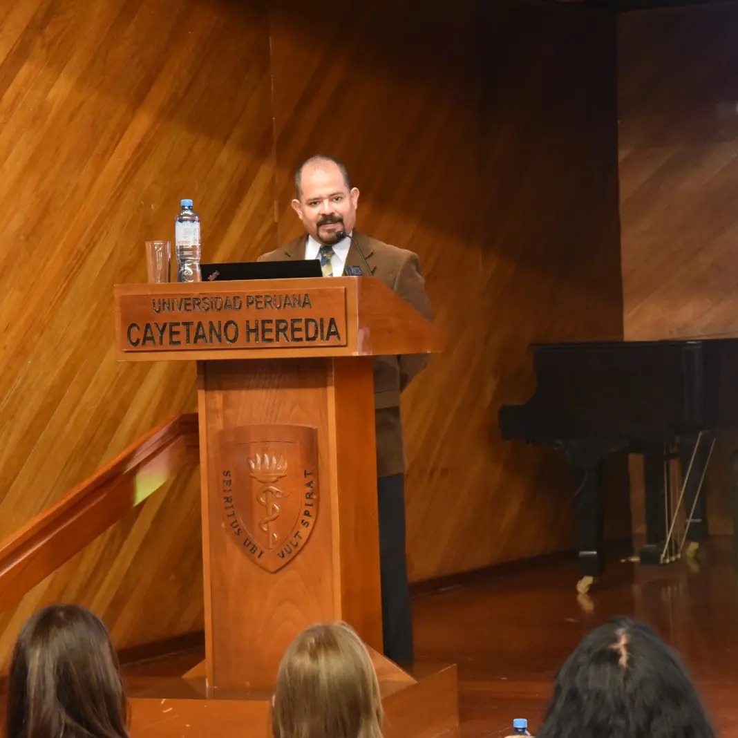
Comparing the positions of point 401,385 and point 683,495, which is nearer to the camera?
point 401,385

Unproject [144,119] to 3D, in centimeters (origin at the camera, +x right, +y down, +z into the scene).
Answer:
(-85, -94, 967)

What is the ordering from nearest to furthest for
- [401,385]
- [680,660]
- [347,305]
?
1. [680,660]
2. [347,305]
3. [401,385]

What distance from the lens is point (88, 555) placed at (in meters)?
9.41

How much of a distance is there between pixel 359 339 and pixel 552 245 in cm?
724

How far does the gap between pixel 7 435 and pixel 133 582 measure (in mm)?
1091

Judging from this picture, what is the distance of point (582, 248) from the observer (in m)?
13.8

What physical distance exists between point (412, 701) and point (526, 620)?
3655 millimetres

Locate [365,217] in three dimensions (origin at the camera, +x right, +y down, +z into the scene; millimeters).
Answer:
(-17, -673, 11403)

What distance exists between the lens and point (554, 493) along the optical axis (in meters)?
13.4

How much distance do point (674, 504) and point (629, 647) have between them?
10.3 meters

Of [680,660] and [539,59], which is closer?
[680,660]

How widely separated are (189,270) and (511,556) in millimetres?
6417

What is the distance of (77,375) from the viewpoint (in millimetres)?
9289

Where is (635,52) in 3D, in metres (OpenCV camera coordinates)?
(1.46, -1.74, 14.12)

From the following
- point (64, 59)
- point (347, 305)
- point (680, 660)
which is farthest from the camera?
point (64, 59)

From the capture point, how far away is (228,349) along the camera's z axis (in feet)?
21.2

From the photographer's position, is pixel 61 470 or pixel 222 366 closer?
pixel 222 366

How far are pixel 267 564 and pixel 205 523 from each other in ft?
0.73

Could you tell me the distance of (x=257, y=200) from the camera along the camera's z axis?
1053 centimetres

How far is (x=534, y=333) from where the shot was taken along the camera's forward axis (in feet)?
43.4

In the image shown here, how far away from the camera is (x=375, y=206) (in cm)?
1149

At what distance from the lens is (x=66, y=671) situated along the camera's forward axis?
402 centimetres
